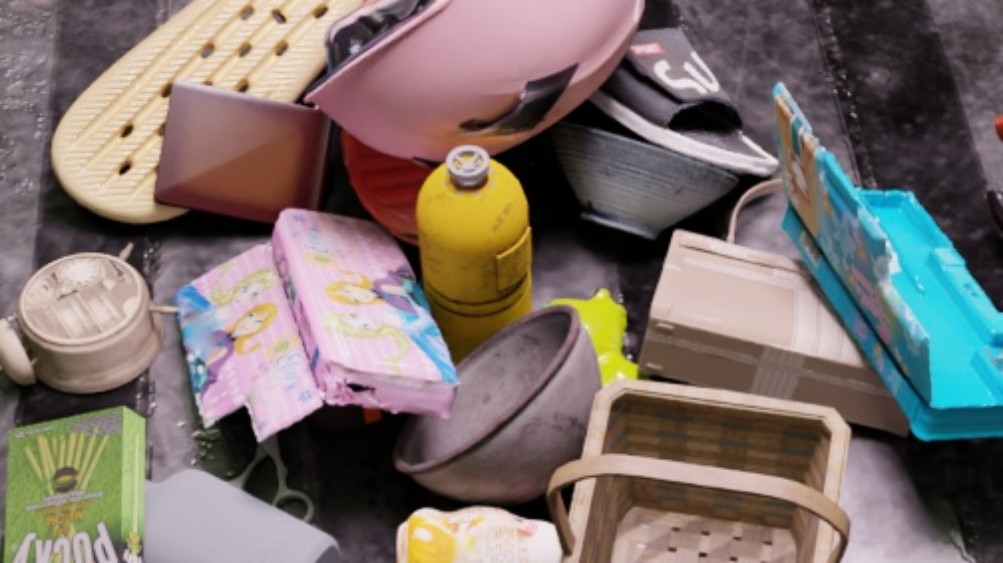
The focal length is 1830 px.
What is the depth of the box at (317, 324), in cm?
115.1
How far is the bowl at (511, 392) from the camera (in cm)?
111.3
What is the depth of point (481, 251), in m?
1.120
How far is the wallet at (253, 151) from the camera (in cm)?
127.1
